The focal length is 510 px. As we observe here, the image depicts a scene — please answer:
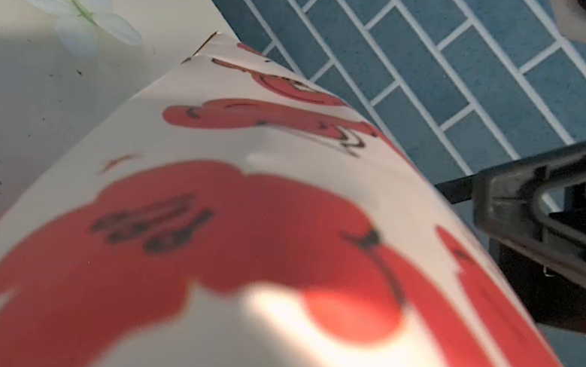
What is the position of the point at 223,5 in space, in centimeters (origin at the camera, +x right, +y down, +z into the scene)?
(-9.2, -20.4, 62.9)

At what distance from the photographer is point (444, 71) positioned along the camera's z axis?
0.548 metres

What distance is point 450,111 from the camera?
553mm

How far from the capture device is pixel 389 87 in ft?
1.877

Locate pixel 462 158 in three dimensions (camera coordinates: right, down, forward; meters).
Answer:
(0.163, -0.021, 0.559)

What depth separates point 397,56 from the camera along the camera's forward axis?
562mm

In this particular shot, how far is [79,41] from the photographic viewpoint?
336mm

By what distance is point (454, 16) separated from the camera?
1.752ft

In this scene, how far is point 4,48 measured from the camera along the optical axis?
0.911 feet

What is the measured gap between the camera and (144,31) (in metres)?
0.409

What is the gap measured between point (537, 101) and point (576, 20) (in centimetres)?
31.8

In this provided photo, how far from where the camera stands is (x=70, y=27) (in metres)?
0.337

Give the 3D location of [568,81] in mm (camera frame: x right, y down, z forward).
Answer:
(235, -83, 511)

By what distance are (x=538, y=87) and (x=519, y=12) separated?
0.066 m
